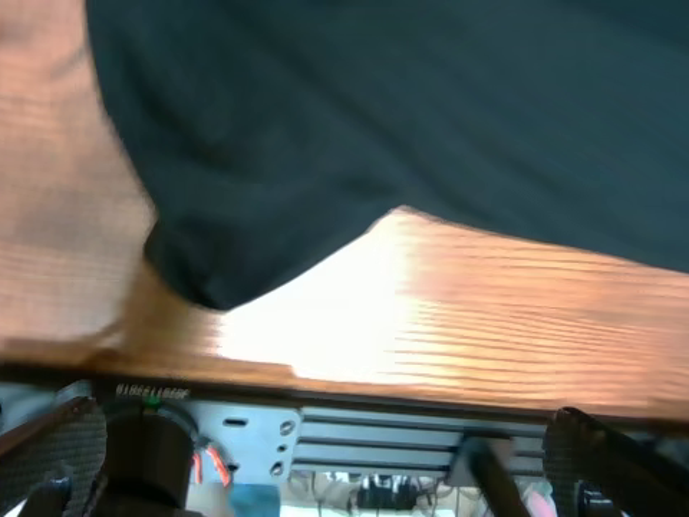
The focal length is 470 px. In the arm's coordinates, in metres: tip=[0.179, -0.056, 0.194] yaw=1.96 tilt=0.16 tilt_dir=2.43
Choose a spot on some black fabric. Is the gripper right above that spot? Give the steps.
Black fabric: at (566, 122)
Spot straight below the gripper: (279, 192)
Error right in the image ≈ 0.180 m
Error up in the image ≈ 0.039 m
Image right, in the arm's axes = (cos(yaw), sin(yaw)) = (cos(1.96), sin(1.96)) = (-0.379, 0.925)
Image up, in the arm's axes = (-sin(yaw), cos(yaw)) = (-0.925, -0.379)
Move = error right * image right + error up * image up = 0.180 * (-0.379, 0.925) + 0.039 * (-0.925, -0.379) = (-0.104, 0.152) m
Goal = tip + move = (0.179, -0.056) + (-0.104, 0.152) = (0.075, 0.096) m
Length of the move = sqrt((-0.104)^2 + 0.152^2) = 0.184 m
Lined up (within 0.02 m)? 0.184 >= 0.02, so no
